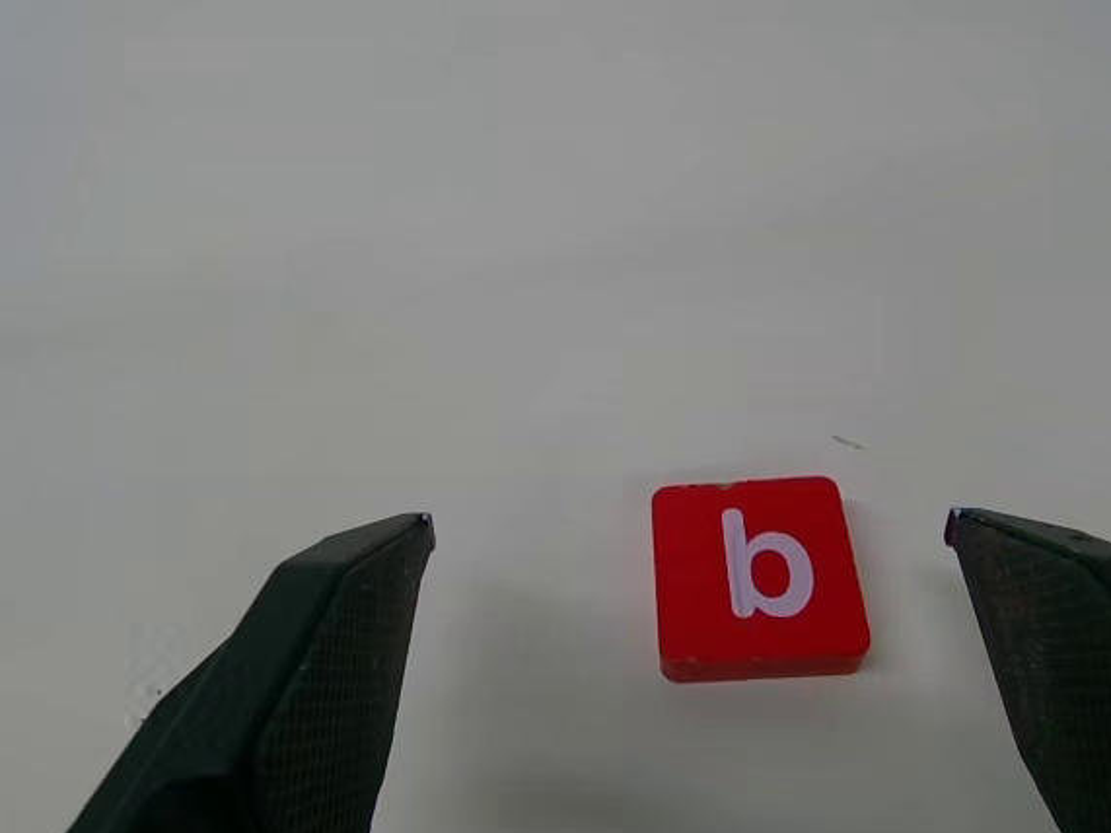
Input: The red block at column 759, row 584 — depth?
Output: approximately 120 mm
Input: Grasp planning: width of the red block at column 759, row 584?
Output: approximately 31 mm
